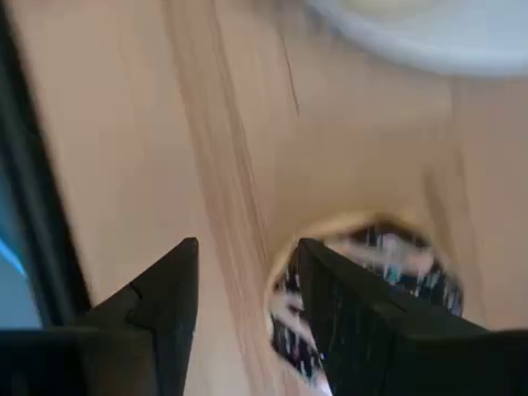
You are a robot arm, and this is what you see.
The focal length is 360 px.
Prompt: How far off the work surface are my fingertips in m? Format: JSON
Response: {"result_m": 0.059}

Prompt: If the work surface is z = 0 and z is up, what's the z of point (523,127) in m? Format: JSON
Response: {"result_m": 0.000}

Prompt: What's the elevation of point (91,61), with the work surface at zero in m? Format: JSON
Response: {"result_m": 0.000}

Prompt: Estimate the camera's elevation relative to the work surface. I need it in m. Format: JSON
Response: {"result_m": 0.165}

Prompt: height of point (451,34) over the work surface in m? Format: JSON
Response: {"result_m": 0.024}

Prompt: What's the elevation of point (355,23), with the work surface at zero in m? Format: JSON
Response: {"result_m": 0.028}

